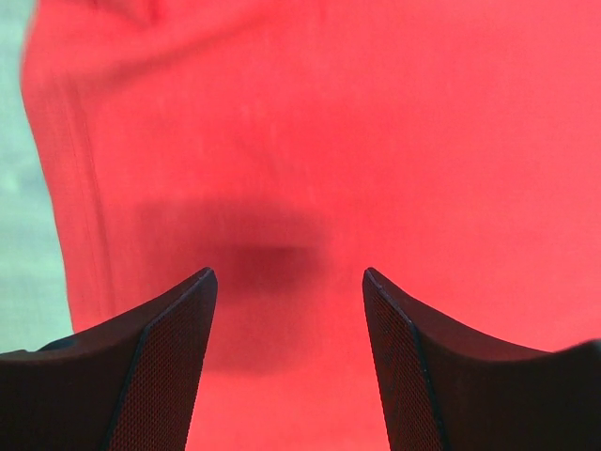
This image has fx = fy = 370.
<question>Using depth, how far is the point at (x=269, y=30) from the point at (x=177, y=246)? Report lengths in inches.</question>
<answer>4.0 inches</answer>
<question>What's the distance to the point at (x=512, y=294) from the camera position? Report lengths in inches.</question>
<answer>8.0 inches</answer>
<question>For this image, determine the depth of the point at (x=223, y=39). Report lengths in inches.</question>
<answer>6.0 inches</answer>
